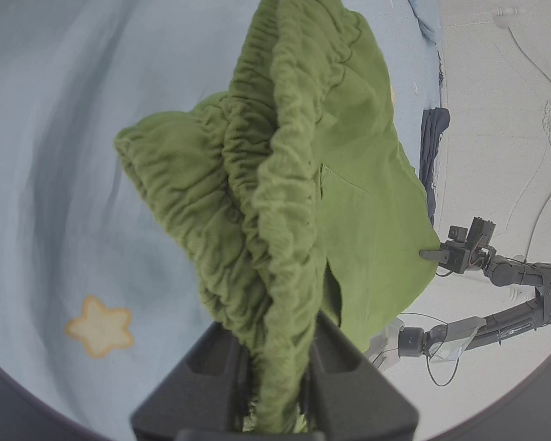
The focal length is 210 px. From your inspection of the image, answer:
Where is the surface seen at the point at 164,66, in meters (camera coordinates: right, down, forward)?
(-0.053, -0.070, 0.076)

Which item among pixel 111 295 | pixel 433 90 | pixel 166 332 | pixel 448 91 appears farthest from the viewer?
pixel 448 91

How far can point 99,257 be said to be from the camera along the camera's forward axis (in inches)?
3.13

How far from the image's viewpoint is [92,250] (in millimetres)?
77

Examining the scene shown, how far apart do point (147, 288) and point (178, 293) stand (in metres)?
0.018

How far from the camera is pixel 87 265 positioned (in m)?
0.076

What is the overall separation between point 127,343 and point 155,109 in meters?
0.122

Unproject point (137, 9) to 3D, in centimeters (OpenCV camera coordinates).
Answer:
(-6.4, -9.3, 5.6)

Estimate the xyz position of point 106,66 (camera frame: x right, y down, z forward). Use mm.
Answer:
(-72, -61, 59)

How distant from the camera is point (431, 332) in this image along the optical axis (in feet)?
1.557

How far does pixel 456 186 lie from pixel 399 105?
2.353 ft

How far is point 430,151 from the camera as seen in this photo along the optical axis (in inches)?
20.60

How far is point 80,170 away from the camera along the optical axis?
0.066 meters

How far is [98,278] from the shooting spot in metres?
0.081

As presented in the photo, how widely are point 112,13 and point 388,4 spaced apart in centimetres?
48.5

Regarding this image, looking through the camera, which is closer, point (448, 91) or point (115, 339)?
point (115, 339)

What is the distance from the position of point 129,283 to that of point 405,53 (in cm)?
57.8

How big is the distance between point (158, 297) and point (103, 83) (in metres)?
0.107

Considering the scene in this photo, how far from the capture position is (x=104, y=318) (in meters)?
0.085

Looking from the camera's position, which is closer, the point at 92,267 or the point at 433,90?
the point at 92,267

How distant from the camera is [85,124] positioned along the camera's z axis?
0.062 metres

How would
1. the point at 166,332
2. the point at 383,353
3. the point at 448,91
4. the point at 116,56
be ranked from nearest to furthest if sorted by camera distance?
the point at 116,56
the point at 166,332
the point at 383,353
the point at 448,91

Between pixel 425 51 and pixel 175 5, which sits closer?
pixel 175 5
